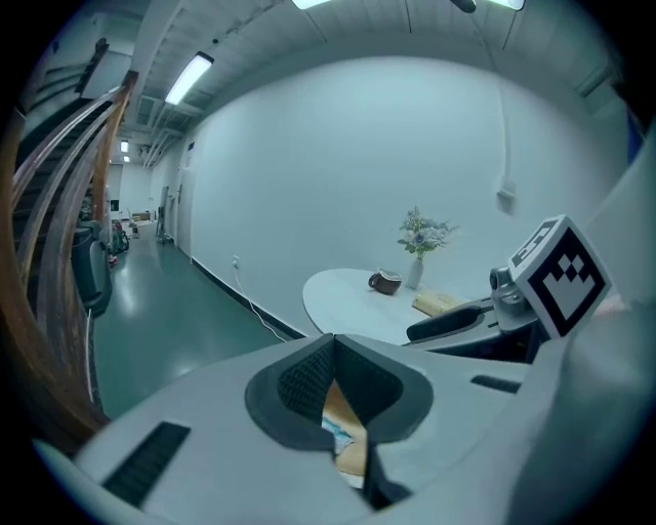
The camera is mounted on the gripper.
What's the range from the camera to the spot at pixel (190, 307)?

108.1 centimeters

how far away is the spot at pixel (278, 314) from the camera in this shot

115.4 centimeters

How far is the spot at pixel (278, 314) from the spot at pixel (220, 333)?

47.5 centimeters

